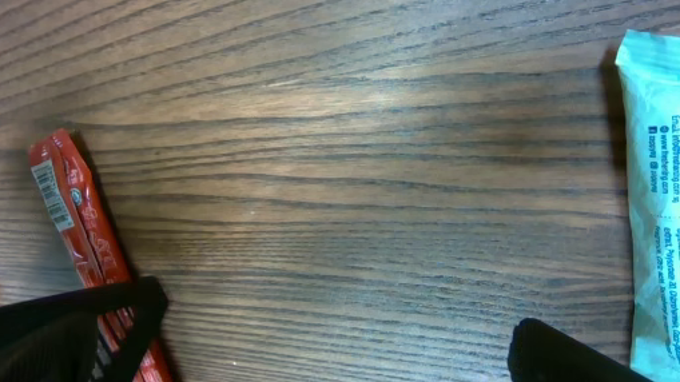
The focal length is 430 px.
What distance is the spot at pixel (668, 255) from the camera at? 11.9cm
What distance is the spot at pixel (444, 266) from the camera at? 15.4cm
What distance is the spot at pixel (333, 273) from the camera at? 16.7cm
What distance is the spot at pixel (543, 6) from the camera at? 12.8cm
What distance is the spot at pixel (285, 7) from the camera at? 14.7cm
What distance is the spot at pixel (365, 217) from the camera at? 15.8cm
